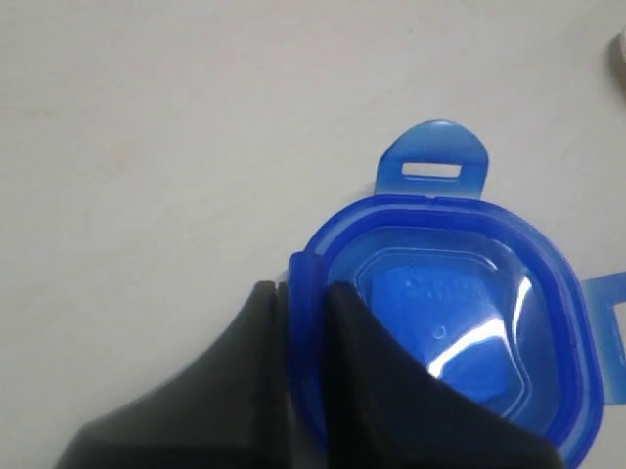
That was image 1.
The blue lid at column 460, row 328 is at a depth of 5 inches.
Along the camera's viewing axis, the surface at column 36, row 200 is 6 inches out.
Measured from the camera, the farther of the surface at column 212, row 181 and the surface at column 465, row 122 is the surface at column 465, row 122.
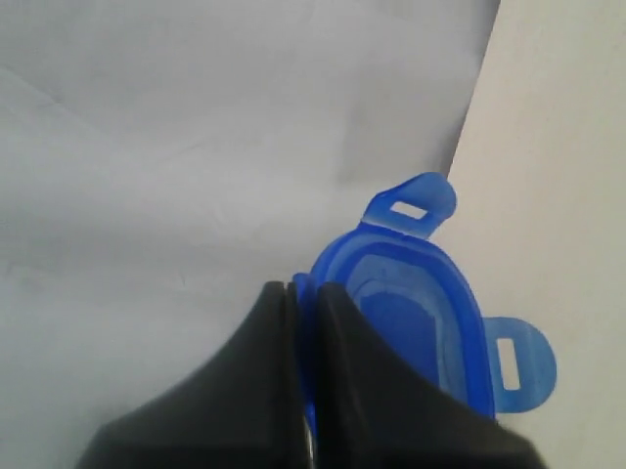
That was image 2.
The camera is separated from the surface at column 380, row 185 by 21 inches.
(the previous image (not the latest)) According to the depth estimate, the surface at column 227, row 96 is 7 inches from the camera.
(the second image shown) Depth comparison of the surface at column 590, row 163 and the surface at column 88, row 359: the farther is the surface at column 88, row 359.
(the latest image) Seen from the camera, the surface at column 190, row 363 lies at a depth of 21 inches.
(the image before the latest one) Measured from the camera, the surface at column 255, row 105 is 7 inches away.
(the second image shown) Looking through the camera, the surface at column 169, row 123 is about 18 inches away.
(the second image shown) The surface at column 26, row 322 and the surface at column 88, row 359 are 3 inches apart.
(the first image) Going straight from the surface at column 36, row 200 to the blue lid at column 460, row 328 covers 5 inches.
